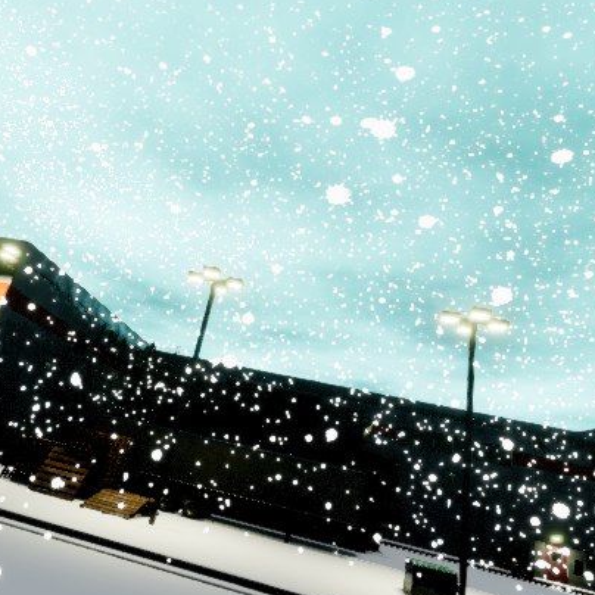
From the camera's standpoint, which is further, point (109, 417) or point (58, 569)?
point (109, 417)

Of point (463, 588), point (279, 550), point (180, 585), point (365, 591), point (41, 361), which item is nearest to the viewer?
point (180, 585)

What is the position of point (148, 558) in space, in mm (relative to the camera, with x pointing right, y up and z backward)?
(-4076, -6977, -12623)

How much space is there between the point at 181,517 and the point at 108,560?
994 cm

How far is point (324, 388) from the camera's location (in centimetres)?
4236

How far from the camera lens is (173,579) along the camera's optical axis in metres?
11.6

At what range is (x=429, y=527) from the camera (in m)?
38.9

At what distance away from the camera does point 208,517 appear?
23675mm

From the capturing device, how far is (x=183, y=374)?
4321 centimetres

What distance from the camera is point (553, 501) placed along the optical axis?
39185 mm

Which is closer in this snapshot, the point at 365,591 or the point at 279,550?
the point at 365,591

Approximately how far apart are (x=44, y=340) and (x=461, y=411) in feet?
107

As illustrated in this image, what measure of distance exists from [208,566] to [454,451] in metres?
32.2

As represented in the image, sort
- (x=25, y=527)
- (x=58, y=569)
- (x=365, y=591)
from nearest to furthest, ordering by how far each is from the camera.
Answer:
(x=58, y=569) < (x=25, y=527) < (x=365, y=591)

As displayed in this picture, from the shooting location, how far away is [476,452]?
133 ft

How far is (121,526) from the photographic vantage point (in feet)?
49.9

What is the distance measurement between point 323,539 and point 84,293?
2081 centimetres

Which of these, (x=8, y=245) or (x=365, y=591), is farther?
(x=8, y=245)

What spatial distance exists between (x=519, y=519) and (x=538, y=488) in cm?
285

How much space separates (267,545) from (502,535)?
26482mm

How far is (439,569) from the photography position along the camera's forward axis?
16.1 metres

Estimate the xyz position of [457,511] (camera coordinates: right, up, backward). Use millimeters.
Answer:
(12154, -16654, -39283)

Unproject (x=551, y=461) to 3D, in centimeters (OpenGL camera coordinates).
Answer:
(1966, -1283, -4020)
